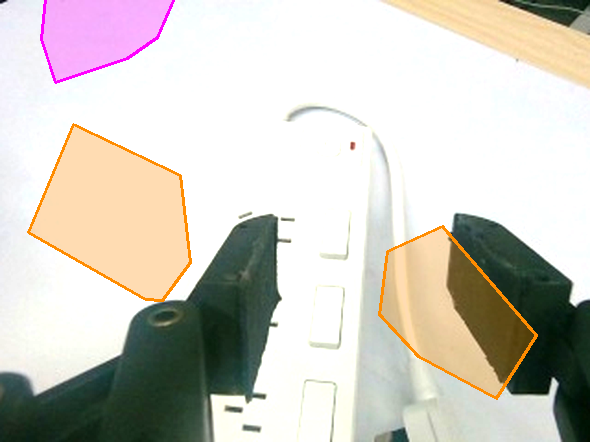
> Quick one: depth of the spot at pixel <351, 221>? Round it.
8 in.
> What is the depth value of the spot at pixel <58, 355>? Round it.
9 in.
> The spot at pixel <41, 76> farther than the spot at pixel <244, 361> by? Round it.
10 in.
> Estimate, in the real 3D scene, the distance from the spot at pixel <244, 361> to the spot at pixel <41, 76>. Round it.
14 in.
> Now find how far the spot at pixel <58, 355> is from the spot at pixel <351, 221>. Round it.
7 in.
